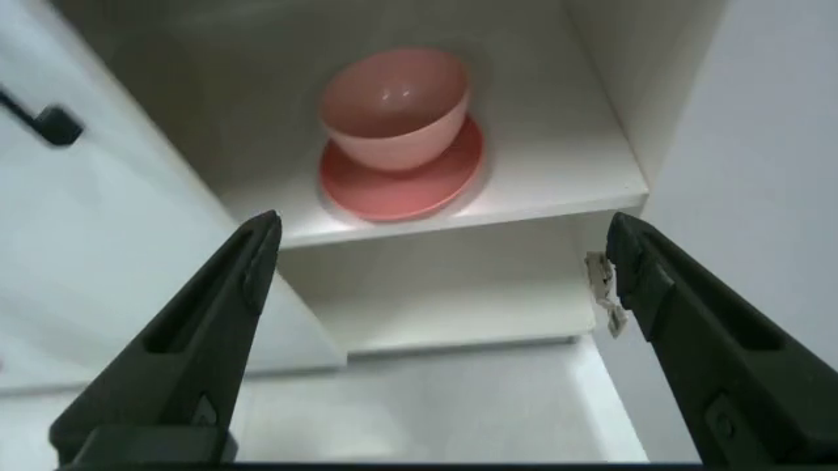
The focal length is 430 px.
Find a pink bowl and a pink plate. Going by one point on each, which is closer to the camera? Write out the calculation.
Pink bowl: pixel (394, 105), depth ≈ 44.4 cm
Pink plate: pixel (380, 195), depth ≈ 39.6 cm
Compare the depths: 39.6 < 44.4
Answer: pink plate
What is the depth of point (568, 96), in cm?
45.0
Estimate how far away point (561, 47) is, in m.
0.502
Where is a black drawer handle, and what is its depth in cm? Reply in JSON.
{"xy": [54, 124], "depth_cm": 25.9}
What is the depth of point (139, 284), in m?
0.415
